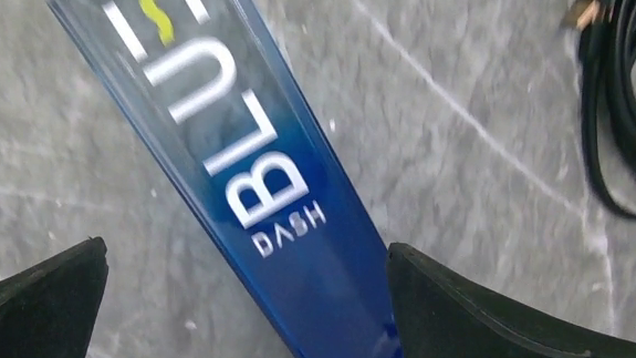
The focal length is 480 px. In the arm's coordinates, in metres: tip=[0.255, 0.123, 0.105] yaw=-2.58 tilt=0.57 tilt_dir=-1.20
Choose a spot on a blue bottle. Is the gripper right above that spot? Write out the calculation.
Blue bottle: at (154, 9)
Spot straight below the gripper: (235, 211)
Gap right in the picture ≈ -0.025 m
Gap up in the picture ≈ 0.073 m
Picture right, in the arm's axes = (cos(yaw), sin(yaw)) = (cos(-2.58), sin(-2.58)) = (-0.846, -0.533)
Picture up, in the arm's axes = (-sin(yaw), cos(yaw)) = (0.533, -0.846)
Move = gap right × picture right + gap up × picture up = -0.025 × (-0.846, -0.533) + 0.073 × (0.533, -0.846) = (0.060, -0.048) m
Target = tip + move = (0.255, 0.123) + (0.060, -0.048) = (0.315, 0.075) m
Length of the move = √(0.060² + (-0.048)²) = 0.077 m
Lined up (within 0.02 m)? 0.077 ≥ 0.02, so no
